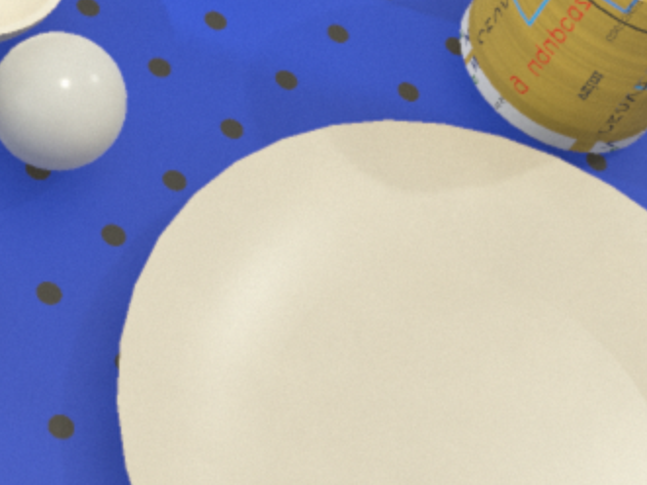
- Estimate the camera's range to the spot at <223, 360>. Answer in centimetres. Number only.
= 65.1
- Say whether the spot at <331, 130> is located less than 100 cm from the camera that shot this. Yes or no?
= Yes.
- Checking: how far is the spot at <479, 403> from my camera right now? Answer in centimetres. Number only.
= 68.7
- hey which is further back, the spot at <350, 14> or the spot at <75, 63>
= spot at <350, 14>
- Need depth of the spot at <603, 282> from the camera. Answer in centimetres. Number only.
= 72.9
